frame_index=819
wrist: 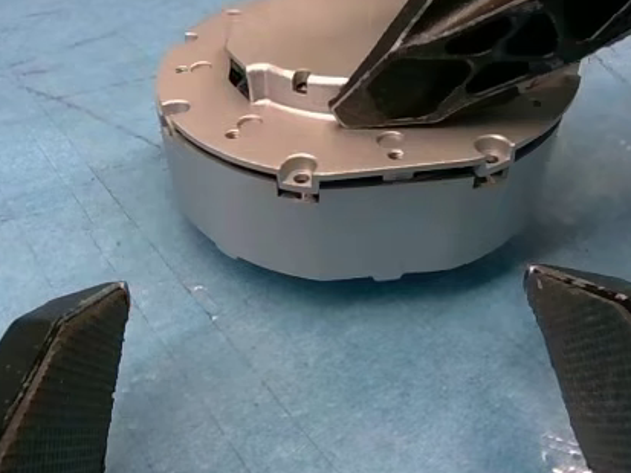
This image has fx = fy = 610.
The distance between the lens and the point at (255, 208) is 12 cm.
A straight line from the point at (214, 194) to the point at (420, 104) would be 4 cm long.
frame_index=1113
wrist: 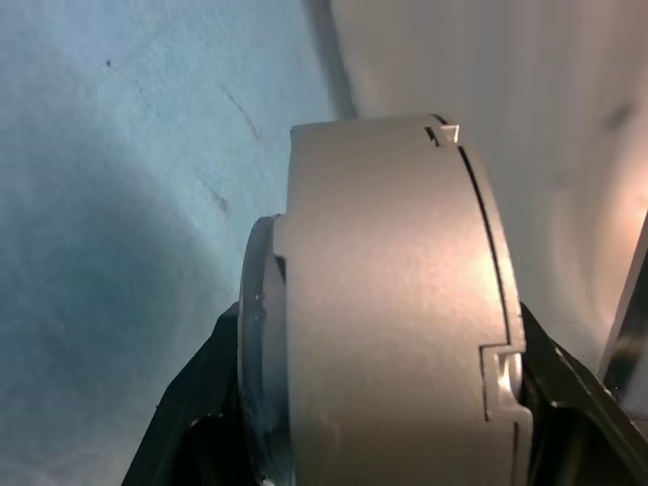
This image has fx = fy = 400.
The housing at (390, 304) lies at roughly 6 cm from the camera.
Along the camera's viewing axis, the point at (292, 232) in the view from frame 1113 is 7 cm out.
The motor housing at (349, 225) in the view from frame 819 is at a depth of 11 cm.
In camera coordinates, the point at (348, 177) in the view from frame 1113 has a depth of 7 cm.
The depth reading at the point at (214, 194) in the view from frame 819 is 12 cm.
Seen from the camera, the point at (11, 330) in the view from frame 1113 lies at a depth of 10 cm.
